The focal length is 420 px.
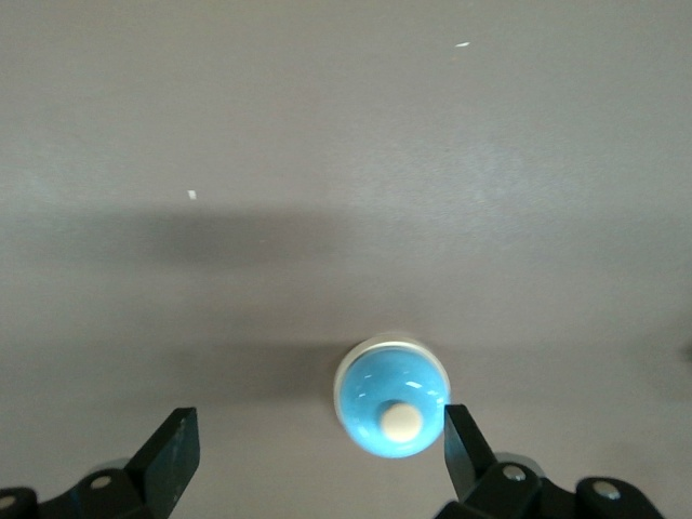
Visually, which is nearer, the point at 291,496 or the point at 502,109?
the point at 502,109

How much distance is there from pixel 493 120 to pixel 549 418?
176 mm

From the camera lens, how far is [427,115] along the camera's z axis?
0.742 feet

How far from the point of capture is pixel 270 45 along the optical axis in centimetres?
22.1

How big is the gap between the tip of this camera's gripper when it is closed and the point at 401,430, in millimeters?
59

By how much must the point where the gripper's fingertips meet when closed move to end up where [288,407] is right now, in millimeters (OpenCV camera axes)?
(-24, 25, 79)

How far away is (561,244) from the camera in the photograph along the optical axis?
0.771 feet

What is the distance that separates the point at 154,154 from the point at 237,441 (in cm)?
17.0

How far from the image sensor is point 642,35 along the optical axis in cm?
22.3

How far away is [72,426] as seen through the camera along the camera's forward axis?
242 millimetres

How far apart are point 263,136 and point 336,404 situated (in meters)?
0.155

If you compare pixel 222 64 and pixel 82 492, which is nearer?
pixel 82 492

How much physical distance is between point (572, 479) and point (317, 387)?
0.165 metres

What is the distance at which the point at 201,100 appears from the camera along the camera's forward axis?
8.80 inches

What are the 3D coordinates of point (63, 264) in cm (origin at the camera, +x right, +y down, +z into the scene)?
(-15.9, 0.2, 23.2)

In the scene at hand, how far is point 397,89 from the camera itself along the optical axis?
0.224 m

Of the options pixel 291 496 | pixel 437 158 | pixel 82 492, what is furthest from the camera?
pixel 291 496

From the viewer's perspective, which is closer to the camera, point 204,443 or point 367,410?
point 367,410

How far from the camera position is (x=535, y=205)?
23.3cm

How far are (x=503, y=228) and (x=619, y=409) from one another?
0.130 metres

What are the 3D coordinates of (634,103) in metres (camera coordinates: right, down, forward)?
(0.157, -0.087, 0.227)

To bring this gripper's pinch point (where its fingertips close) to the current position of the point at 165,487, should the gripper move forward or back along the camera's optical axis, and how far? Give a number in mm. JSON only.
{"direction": "back", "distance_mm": 42}

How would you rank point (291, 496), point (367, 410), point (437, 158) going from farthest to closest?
point (291, 496)
point (437, 158)
point (367, 410)

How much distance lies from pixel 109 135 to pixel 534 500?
0.248 metres

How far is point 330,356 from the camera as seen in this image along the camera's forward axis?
241mm

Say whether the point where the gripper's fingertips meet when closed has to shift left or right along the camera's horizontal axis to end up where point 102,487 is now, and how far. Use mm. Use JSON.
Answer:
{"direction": "left", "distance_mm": 49}

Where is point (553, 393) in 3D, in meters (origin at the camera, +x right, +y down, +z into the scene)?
(0.120, 0.078, 0.245)
